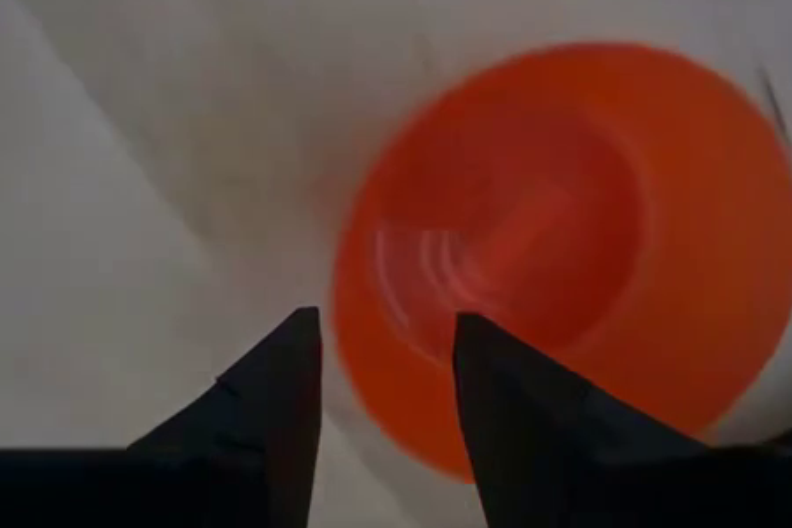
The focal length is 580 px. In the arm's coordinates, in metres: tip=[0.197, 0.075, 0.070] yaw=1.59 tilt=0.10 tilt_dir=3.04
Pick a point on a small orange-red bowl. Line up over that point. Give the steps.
Small orange-red bowl: at (588, 247)
Spot straight below the gripper: (360, 239)
Gap right in the image ~ 0.073 m
Gap up in the image ~ -0.002 m
Image right, in the arm's axes = (cos(yaw), sin(yaw)) = (cos(1.59), sin(1.59)) = (-0.019, 1.000)
Image up, in the arm's axes = (-sin(yaw), cos(yaw)) = (-1.000, -0.019)
Move = gap right * image right + gap up * image up = 0.073 * (-0.019, 1.000) + (-0.002) * (-1.000, -0.019) = (0.001, 0.073) m
New position = tip + move = (0.197, 0.075) + (0.001, 0.073) = (0.198, 0.148) m
Distance to move = sqrt(0.001**2 + 0.073**2) = 0.073 m
Lined up already (within 0.02 m)? 0.073 >= 0.02, so no
